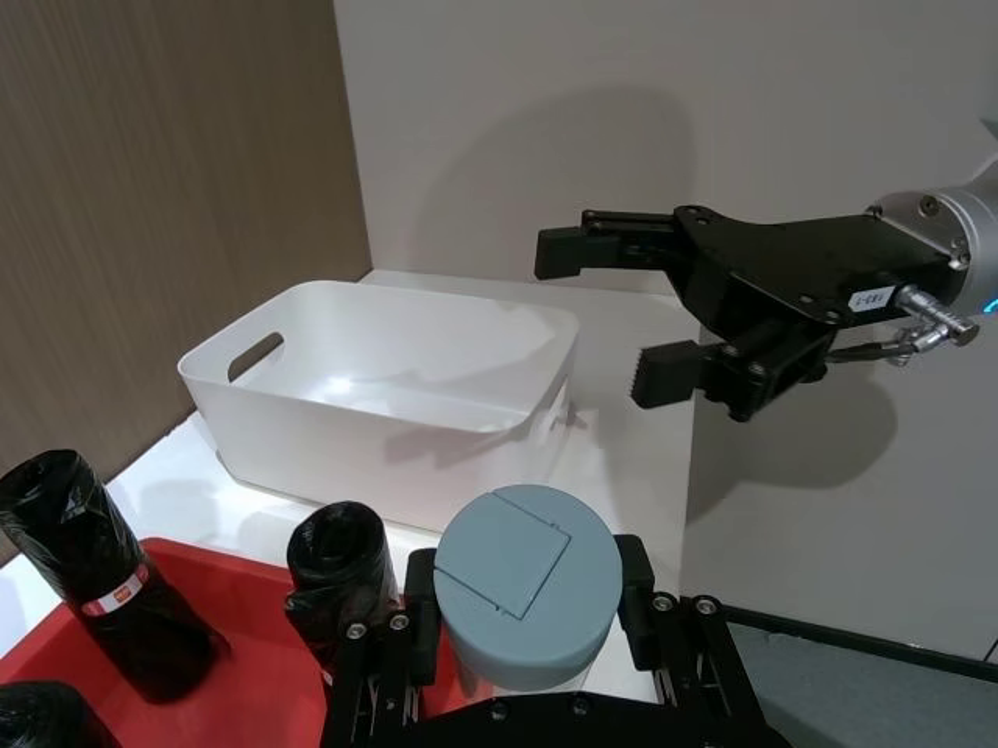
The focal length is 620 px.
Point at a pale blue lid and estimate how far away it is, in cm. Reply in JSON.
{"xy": [527, 560], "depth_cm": 16.5}
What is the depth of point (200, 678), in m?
0.369
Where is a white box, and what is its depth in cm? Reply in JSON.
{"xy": [403, 401], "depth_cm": 64.0}
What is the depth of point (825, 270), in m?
0.214
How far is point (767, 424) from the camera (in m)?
0.919
